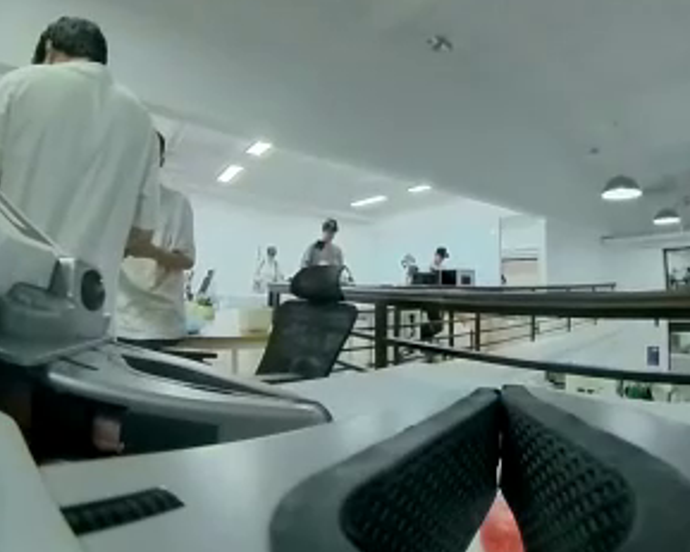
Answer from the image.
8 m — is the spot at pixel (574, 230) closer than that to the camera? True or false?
True
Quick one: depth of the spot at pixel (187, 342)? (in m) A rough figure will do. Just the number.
1.9
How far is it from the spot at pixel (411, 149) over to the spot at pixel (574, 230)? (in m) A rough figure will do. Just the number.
3.0
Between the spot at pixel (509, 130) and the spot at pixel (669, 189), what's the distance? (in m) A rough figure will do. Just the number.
3.2
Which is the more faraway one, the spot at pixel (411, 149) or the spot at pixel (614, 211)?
spot at pixel (614, 211)
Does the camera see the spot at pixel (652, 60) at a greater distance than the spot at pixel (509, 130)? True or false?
False
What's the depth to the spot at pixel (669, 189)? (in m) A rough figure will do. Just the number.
4.0
